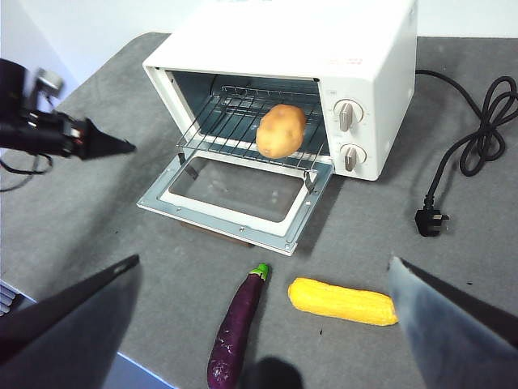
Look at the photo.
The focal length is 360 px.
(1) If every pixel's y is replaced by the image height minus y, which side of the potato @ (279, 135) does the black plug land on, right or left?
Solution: right
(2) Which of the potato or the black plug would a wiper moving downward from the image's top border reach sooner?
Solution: the potato
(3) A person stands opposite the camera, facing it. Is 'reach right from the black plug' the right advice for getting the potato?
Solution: yes
